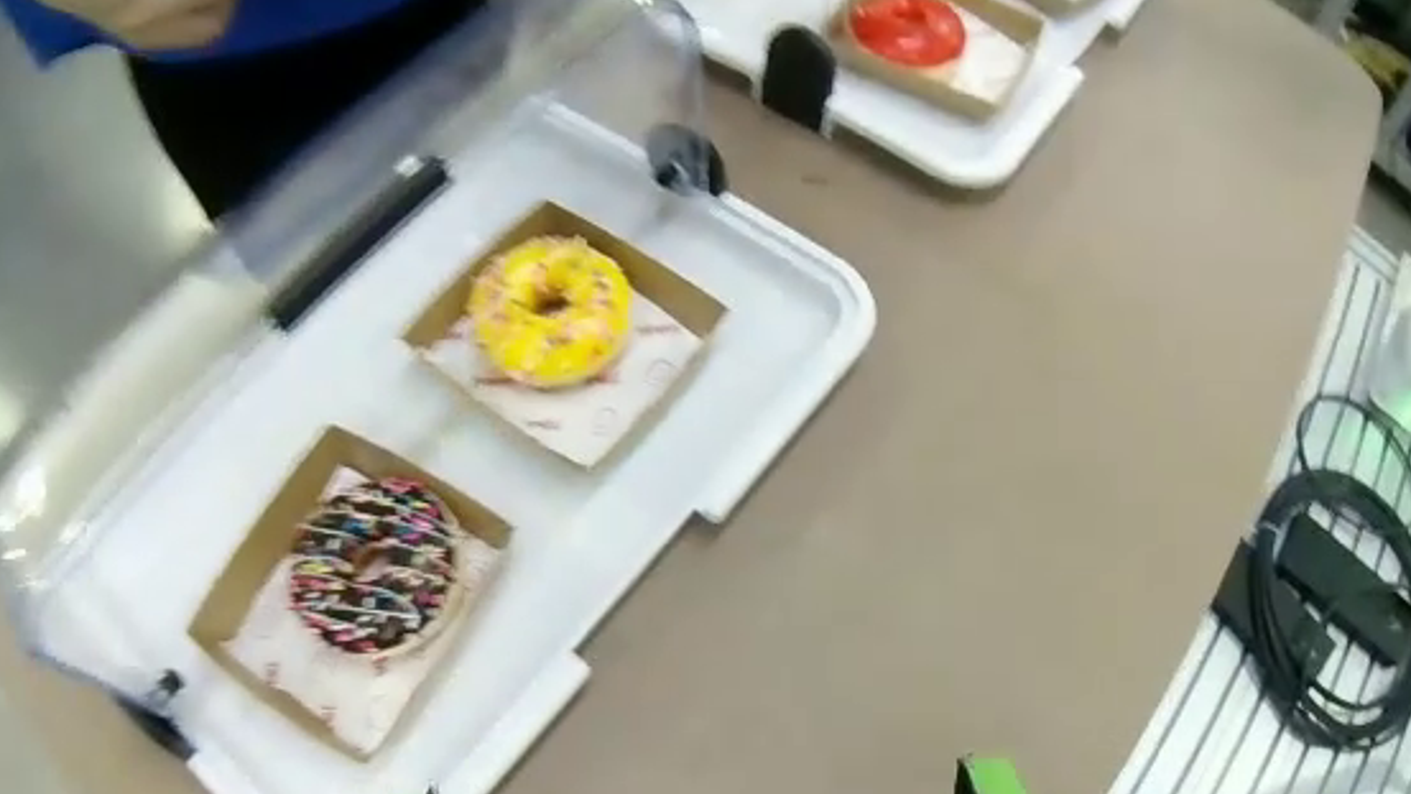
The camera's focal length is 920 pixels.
Input: From this photo, how wide is the yellow donut at (552, 299)? Reply in plain English.
Output: Something like 90 millimetres.
Input: camera to the cardboard box at (937, 88) distance pls
Reply in plain English.
Output: Roughly 583 millimetres.
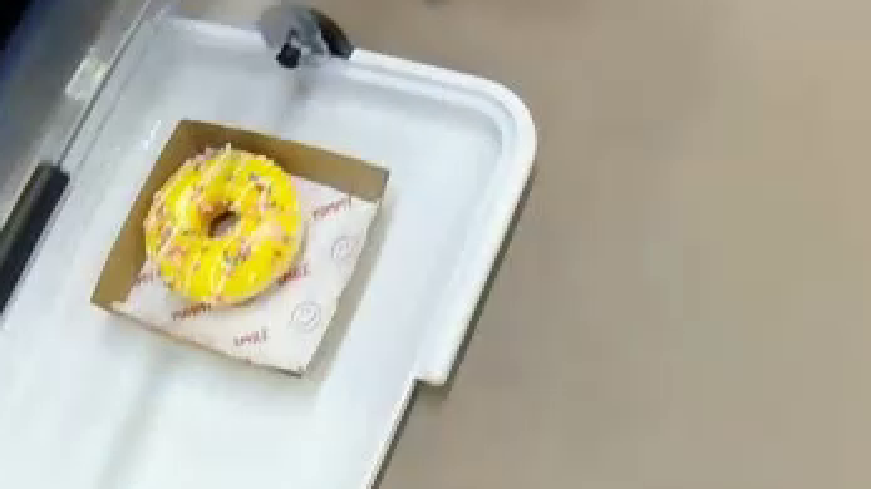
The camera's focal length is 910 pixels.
Input: camera to the yellow donut distance pls
Reply in plain English.
Output: Roughly 525 millimetres.
